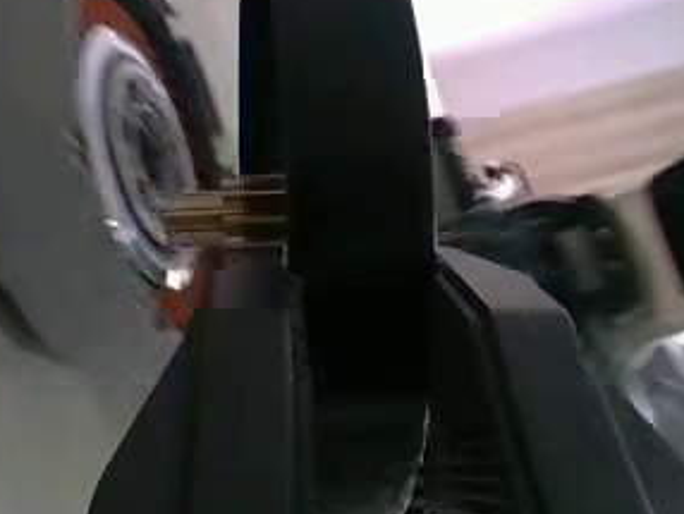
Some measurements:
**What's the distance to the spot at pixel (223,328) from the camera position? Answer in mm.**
77

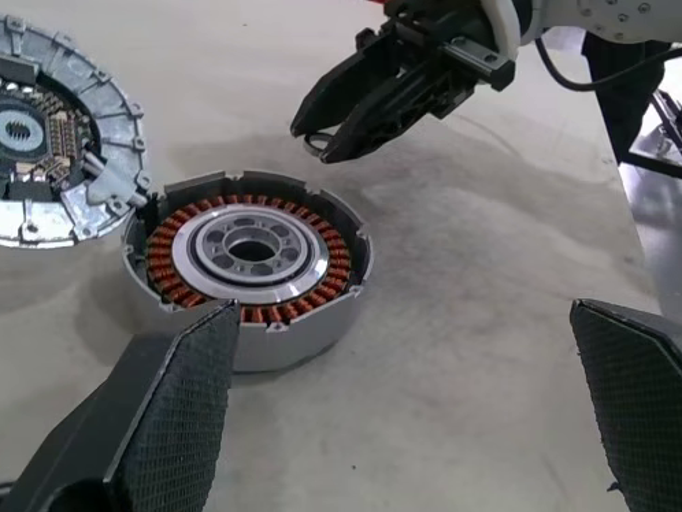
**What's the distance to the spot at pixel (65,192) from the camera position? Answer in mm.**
179

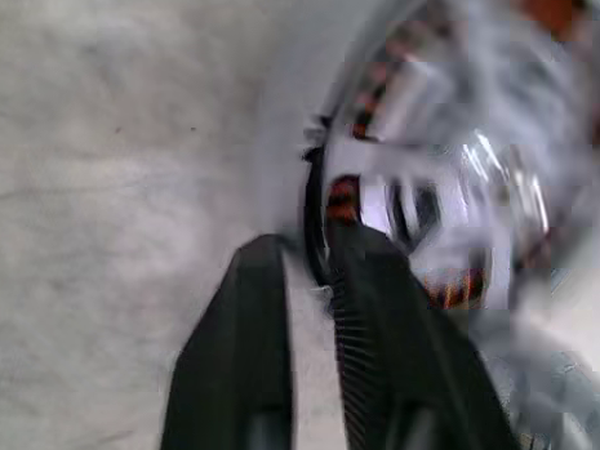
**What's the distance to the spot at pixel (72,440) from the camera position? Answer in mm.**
129

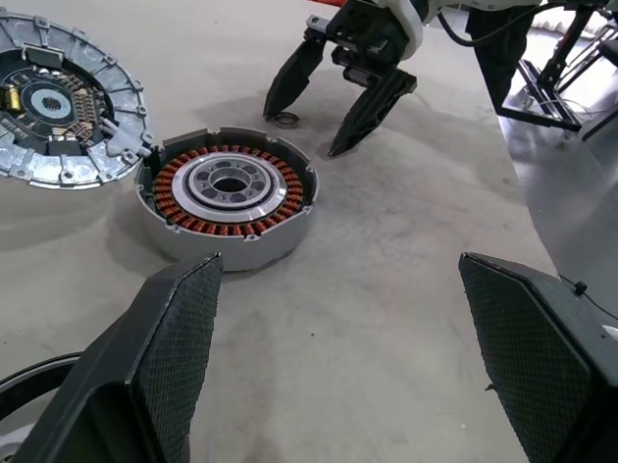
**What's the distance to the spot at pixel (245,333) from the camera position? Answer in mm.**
157

